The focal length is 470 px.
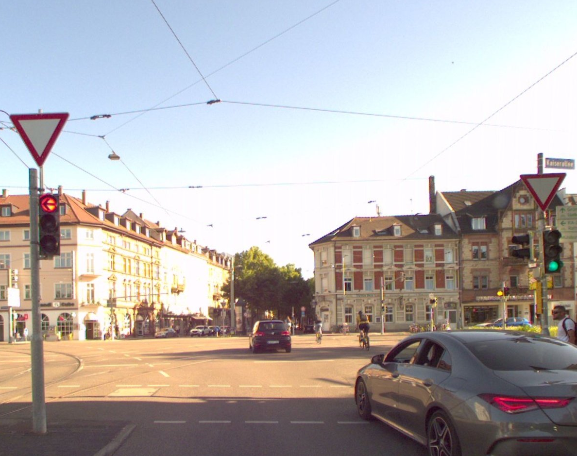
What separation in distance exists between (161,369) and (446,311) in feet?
169

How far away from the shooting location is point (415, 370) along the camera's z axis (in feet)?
17.9

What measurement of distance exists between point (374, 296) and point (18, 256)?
44.0 metres

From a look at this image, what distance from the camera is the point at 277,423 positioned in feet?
21.5

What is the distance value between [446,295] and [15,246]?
174 ft

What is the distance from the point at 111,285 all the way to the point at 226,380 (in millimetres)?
53115

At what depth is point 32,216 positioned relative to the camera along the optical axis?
238 inches

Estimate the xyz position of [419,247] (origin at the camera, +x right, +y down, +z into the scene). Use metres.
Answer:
(15.56, 2.73, 60.89)

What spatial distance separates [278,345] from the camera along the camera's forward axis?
66.0 ft

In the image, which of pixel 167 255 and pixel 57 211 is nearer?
pixel 57 211

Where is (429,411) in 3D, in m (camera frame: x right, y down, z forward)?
(1.47, 1.91, 4.95)

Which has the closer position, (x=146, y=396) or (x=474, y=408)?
(x=474, y=408)

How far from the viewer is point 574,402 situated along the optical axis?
369 cm

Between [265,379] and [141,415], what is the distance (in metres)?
5.17

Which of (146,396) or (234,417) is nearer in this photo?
(234,417)

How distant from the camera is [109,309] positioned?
57638 mm

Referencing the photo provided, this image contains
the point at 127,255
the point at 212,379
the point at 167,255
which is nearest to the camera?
the point at 212,379

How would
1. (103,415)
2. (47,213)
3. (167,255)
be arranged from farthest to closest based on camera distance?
1. (167,255)
2. (103,415)
3. (47,213)

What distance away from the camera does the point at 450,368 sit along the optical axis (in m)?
4.81

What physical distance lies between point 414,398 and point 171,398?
4938 millimetres

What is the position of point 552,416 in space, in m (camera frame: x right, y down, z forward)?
(1.97, 1.42, 3.67)

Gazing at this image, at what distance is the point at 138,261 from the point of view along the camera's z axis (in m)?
67.7

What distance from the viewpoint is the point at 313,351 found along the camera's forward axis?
21.4 m
